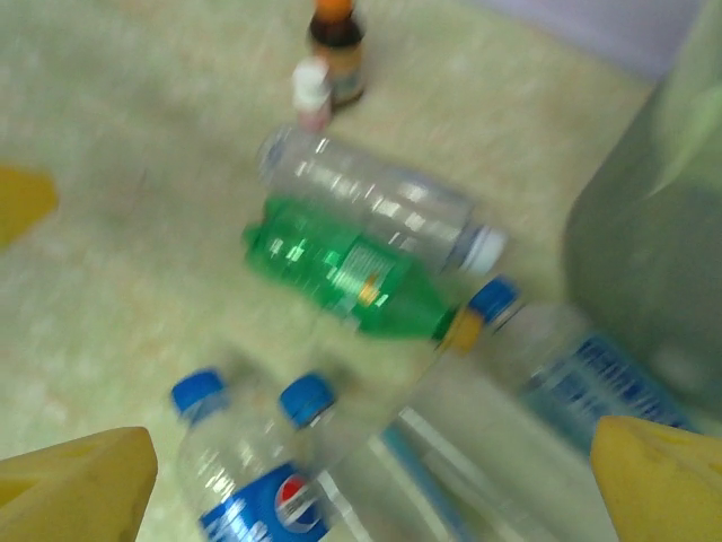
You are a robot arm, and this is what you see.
If the robot exchanged the positions of the blue-labelled bottle near (575, 361) and the Pepsi-labelled bottle near (248, 474), would the blue-labelled bottle near (575, 361) appear on the right or left of the Pepsi-labelled bottle near (248, 474)?
1: right 2: left

2: left

Which side edge, left or right, could the blue-labelled bottle near (575, 361) reach only after the longer sideways trip?
1: right 2: left

2: left

Select true or false: in the wrist camera view, the gripper is to the right of the Pepsi-labelled bottle near (248, 474).
1: false 2: true

2: true

